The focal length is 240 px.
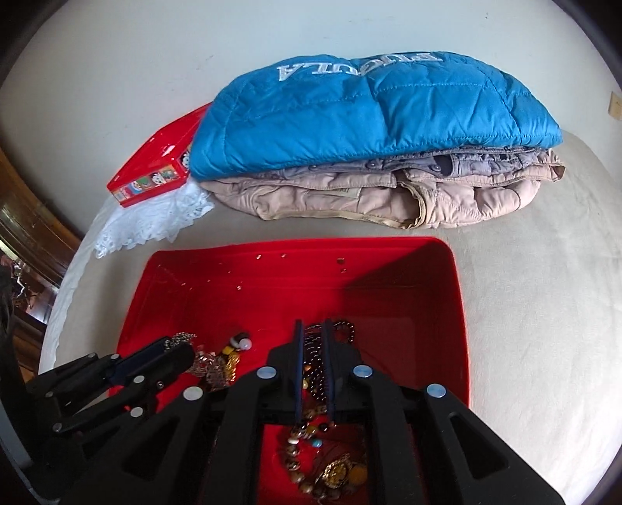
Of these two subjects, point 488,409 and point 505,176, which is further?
point 505,176

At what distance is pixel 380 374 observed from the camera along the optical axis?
0.249 feet

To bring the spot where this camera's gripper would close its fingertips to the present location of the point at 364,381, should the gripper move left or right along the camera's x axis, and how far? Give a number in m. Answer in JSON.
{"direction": "right", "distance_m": 0.017}

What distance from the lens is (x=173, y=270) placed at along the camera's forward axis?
211 mm

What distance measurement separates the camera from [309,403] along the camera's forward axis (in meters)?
0.153

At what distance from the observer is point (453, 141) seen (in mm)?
176

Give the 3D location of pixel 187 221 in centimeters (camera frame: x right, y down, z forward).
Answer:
(-17.8, -6.2, 30.6)

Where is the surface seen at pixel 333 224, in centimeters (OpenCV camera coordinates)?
(2.3, -4.1, 24.0)

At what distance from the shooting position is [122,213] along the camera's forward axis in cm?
37.1

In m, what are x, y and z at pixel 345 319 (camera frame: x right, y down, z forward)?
(0.028, 0.044, 0.186)

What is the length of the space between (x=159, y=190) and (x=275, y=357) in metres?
0.401

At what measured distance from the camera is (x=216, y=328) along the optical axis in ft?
0.697

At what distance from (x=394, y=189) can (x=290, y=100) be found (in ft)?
0.486

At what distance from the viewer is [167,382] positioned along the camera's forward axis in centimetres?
10.9

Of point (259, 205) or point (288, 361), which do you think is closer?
point (288, 361)

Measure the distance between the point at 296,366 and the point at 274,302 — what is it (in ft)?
0.425

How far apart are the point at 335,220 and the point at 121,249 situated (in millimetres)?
395

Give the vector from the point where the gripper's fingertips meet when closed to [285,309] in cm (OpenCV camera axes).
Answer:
(-2.3, 0.3, 7.6)

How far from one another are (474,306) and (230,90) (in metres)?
0.400

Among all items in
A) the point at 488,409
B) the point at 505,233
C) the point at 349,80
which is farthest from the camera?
the point at 349,80

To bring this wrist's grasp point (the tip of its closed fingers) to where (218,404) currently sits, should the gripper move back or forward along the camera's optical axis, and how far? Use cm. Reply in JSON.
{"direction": "back", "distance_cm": 6.3}

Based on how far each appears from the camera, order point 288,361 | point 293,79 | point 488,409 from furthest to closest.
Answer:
1. point 293,79
2. point 488,409
3. point 288,361

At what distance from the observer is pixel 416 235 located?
20.9cm

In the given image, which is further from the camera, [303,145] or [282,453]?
[303,145]

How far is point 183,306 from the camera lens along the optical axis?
0.763 ft

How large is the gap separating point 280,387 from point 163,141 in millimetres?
681

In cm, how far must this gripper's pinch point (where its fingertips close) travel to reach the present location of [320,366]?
5.2
